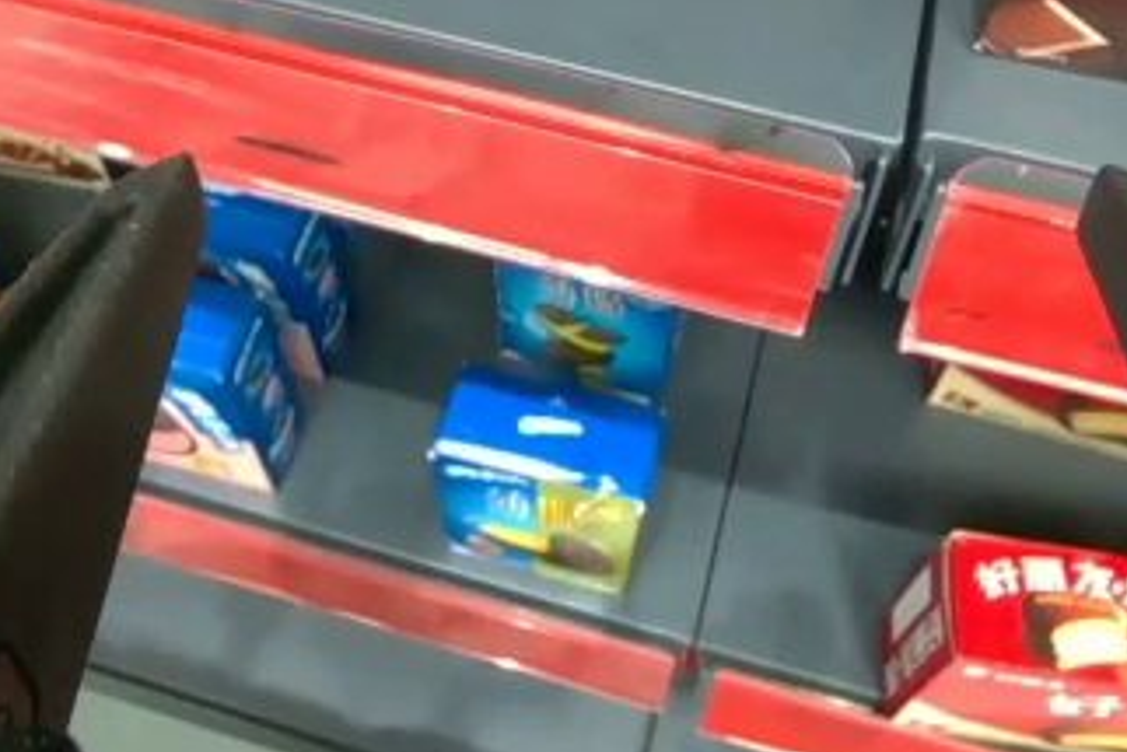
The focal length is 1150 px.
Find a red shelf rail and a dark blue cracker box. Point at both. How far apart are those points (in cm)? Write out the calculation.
Red shelf rail: at (509, 176), depth ≈ 25.1 cm
Dark blue cracker box: at (547, 445), depth ≈ 48.1 cm
Offset across the image ≈ 10.3 cm
Depth offset = 48.1 - 25.1 = 23.0 cm
Distance = √(offset across the image² + depth offset²) = √(10.3² + 23.0²) = 25.2 cm
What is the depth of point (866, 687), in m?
0.55
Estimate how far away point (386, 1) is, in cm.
25.2
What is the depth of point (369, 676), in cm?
86.6
